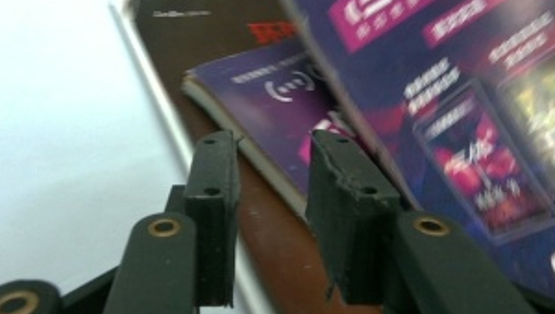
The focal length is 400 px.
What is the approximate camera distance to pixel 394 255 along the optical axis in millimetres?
74

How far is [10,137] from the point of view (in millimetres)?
148

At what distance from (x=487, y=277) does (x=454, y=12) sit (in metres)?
0.146

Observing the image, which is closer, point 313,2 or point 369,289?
point 369,289

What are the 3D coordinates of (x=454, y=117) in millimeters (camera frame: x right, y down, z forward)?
(73, -17, 174)

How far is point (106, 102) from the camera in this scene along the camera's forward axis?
0.174 metres

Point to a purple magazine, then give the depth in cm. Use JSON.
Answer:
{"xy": [269, 113], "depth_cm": 18.3}

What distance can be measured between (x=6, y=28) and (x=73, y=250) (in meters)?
0.121

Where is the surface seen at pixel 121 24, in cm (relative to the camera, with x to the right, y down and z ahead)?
(-8.5, -7.2, 20.7)

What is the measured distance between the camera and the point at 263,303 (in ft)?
0.469

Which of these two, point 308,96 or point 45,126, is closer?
point 45,126

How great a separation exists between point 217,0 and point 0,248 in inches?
7.05

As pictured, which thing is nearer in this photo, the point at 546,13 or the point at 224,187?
the point at 224,187

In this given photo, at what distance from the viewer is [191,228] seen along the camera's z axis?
68mm

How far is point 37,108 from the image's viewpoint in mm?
160

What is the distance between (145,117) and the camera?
0.579 feet

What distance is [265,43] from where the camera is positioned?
0.230 metres

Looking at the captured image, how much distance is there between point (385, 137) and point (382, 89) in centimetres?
2.1
